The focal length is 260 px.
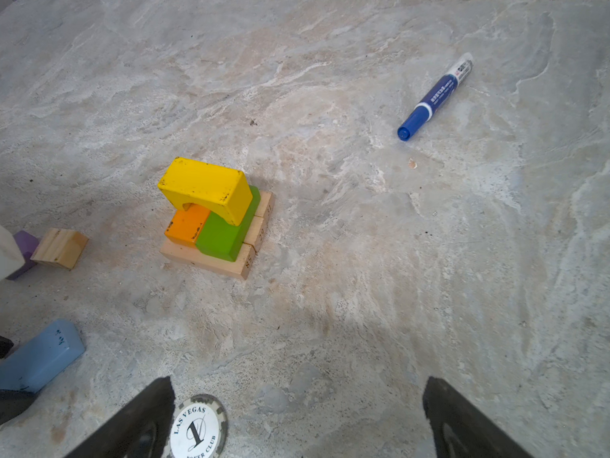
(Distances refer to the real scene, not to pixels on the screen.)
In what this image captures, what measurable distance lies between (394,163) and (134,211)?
0.844ft

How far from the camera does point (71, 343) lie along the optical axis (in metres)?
0.178

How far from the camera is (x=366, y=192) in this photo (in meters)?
0.241

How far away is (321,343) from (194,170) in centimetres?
15.0

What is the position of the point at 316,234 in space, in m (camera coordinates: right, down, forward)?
(0.009, 0.006, 0.223)

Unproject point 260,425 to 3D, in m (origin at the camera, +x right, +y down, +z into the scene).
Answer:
(-0.029, 0.119, 0.158)

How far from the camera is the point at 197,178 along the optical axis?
0.185 m

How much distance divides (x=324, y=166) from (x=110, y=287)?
21.7cm

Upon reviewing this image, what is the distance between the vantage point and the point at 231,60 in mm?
362

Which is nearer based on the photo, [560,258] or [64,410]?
[64,410]

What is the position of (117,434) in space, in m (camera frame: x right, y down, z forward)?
(-0.049, 0.051, 0.062)

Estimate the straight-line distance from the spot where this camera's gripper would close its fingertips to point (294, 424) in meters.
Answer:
0.090

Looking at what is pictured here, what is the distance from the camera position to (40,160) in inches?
11.48

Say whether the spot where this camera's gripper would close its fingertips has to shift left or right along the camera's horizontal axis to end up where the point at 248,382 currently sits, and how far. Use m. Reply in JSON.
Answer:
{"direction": "left", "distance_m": 0.035}

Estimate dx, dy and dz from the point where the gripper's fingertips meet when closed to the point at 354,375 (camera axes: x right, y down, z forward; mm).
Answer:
(38, 36, 79)

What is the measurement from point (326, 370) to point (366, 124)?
23.1 cm

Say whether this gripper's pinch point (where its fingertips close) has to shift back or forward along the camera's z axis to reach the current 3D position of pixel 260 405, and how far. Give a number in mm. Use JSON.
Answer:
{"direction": "forward", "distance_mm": 73}

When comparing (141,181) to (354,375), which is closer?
(354,375)

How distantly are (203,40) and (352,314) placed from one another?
42.4cm

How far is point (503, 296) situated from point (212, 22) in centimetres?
50.5

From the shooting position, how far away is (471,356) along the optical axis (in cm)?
17.2

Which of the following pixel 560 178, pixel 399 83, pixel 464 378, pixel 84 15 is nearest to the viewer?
pixel 464 378

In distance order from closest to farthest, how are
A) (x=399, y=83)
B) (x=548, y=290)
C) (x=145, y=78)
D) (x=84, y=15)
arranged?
(x=548, y=290) → (x=399, y=83) → (x=145, y=78) → (x=84, y=15)

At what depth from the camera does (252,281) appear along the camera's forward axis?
20.6 cm

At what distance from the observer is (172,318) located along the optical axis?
7.65 inches

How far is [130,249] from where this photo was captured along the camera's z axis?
0.744ft

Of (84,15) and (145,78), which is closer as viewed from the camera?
(145,78)
